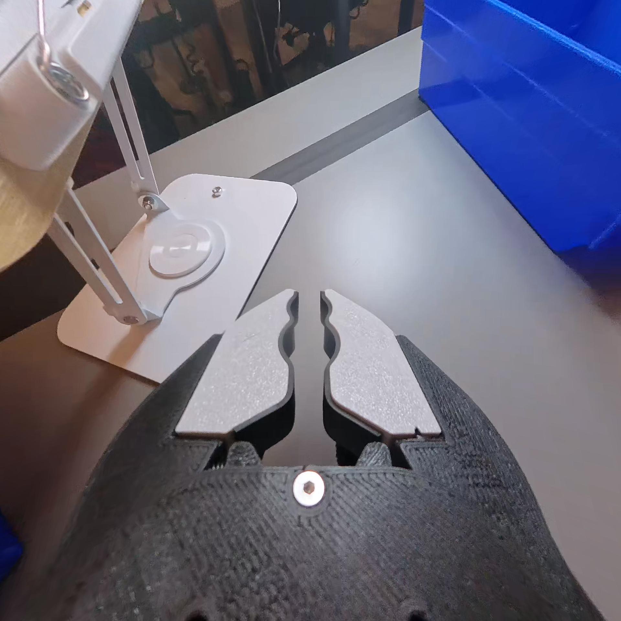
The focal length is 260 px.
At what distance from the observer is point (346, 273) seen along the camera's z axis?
22.1 centimetres

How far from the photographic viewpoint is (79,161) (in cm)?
136.8

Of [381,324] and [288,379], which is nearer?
[288,379]

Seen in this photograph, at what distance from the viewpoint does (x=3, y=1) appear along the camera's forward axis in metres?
0.078

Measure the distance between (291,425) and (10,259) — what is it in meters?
0.084

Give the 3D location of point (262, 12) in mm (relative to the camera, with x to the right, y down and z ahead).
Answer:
(-221, -1366, 1192)

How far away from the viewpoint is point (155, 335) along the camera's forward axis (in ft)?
0.720

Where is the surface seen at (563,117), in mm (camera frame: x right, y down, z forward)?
(153, -117, 158)

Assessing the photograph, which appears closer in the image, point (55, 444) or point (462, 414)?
point (462, 414)

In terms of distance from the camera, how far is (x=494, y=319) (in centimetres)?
18.2

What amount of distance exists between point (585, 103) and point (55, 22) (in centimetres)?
23.9

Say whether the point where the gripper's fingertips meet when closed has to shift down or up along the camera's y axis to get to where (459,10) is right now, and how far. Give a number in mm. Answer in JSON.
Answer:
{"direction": "up", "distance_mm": 236}

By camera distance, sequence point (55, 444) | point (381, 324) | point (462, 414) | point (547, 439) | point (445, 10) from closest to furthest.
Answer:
point (462, 414) < point (381, 324) < point (547, 439) < point (55, 444) < point (445, 10)

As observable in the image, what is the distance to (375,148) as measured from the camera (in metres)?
0.290

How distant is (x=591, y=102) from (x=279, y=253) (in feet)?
0.707

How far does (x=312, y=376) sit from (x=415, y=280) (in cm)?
11.0

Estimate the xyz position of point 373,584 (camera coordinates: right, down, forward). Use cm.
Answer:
(0.9, 4.1, 3.9)

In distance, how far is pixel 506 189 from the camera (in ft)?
0.735

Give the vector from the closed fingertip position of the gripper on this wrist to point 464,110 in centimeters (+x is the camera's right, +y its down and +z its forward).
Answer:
(14.6, -18.1, 10.2)

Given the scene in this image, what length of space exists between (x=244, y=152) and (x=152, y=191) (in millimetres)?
125

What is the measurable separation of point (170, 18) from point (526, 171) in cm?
148.4

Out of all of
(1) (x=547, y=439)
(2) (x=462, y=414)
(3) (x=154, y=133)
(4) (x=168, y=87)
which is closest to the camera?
(2) (x=462, y=414)

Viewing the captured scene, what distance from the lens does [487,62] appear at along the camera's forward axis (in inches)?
7.95

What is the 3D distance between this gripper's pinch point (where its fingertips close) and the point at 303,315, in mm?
65

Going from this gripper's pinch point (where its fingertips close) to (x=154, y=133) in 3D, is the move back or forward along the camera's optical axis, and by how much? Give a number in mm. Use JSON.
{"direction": "forward", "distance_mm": 1416}

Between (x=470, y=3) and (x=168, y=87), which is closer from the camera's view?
(x=470, y=3)

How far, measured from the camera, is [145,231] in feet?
0.895
